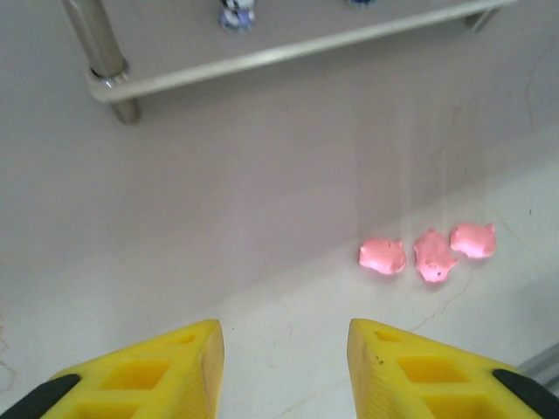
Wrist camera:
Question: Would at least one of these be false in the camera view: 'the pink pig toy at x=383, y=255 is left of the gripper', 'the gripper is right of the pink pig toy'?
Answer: Yes.

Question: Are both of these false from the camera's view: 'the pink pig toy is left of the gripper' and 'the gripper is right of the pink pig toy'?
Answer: Yes.

